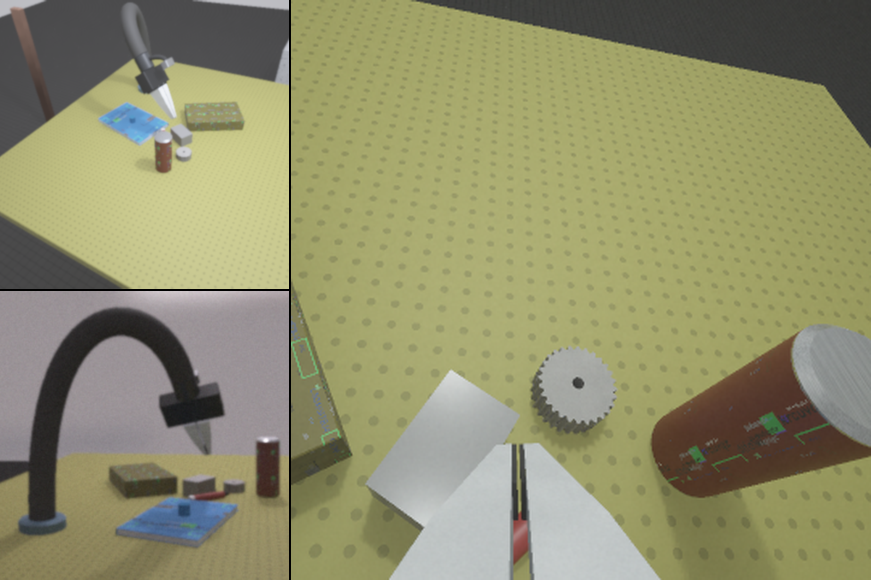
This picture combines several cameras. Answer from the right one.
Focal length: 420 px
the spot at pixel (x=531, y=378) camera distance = 28.2 cm
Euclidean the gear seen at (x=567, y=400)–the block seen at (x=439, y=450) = 8.5 cm
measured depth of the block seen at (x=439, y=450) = 20.0 cm
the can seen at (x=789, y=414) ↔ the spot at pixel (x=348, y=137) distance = 38.6 cm
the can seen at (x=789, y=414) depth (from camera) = 18.6 cm
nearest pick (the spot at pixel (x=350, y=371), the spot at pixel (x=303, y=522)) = the spot at pixel (x=303, y=522)
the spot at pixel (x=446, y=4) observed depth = 215.3 cm
